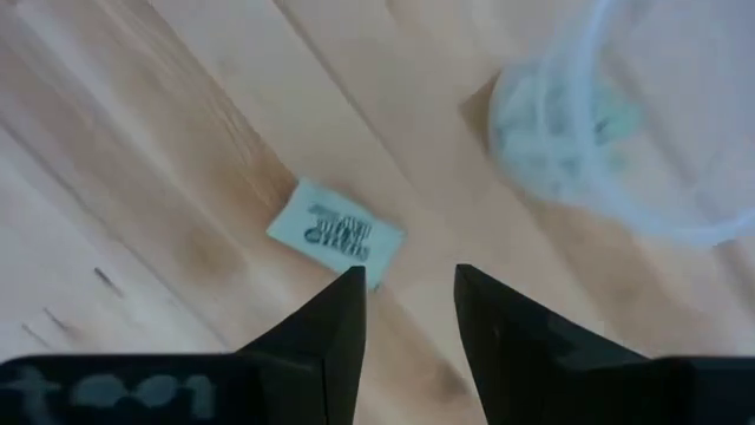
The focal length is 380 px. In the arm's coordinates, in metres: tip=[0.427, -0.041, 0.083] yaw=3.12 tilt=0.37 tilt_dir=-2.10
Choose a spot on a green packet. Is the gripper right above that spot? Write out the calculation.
Green packet: at (328, 228)
Going straight down, the gripper lands at: (369, 250)
Offset right in the image ≈ -0.020 m
Offset up in the image ≈ 0.012 m
Image right, in the arm's axes = (cos(yaw), sin(yaw)) = (cos(3.12), sin(3.12)) = (-1.000, 0.022)
Image up, in the arm's axes = (-sin(yaw), cos(yaw)) = (-0.022, -1.000)
Move = offset right * image right + offset up * image up = -0.020 * (-1.000, 0.022) + 0.012 * (-0.022, -1.000) = (0.020, -0.012) m
Target = tip + move = (0.427, -0.041) + (0.020, -0.012) = (0.447, -0.053) m
Length of the move = sqrt(0.020^2 + (-0.012)^2) = 0.023 m
Lined up (within 0.02 m)? 0.023 >= 0.02, so no
